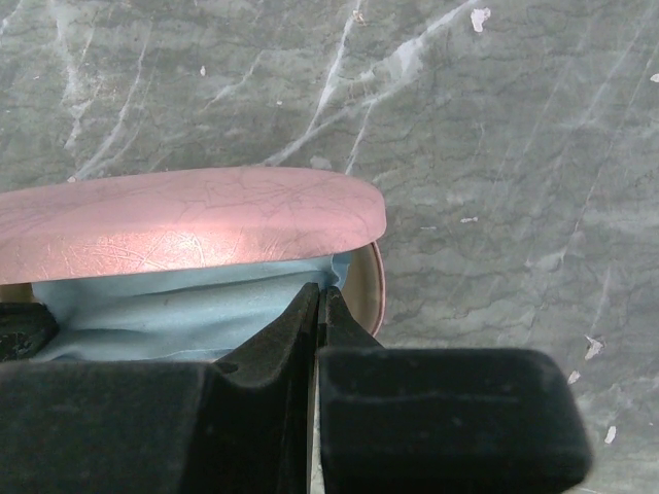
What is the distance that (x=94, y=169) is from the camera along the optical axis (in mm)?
174

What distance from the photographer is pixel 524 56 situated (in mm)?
164

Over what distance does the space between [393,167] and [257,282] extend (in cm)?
7.4

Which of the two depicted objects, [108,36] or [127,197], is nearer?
[127,197]

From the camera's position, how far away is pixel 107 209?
0.119 m

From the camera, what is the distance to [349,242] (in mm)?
124

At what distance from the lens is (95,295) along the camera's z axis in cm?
17.6

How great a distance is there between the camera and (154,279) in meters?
0.173

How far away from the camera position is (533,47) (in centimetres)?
16.3

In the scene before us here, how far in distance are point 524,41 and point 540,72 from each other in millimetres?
14

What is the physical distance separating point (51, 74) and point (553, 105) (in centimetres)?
21.1

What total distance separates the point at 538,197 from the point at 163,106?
163 millimetres

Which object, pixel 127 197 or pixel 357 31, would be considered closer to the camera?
pixel 127 197

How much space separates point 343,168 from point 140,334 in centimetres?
11.3

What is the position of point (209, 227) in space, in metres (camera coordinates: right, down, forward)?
(-0.036, -0.005, 0.115)

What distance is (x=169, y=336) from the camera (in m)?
0.174

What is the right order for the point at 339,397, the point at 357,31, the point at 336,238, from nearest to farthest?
the point at 339,397 < the point at 336,238 < the point at 357,31

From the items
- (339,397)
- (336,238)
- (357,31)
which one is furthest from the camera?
(357,31)

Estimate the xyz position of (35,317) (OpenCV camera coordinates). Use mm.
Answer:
(-121, 30, 161)

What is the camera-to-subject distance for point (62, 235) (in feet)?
0.363

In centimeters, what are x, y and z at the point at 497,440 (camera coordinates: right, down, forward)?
(1.3, 1.7, 3.4)

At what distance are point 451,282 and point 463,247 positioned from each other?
0.016 m

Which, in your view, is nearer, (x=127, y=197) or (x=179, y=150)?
(x=127, y=197)
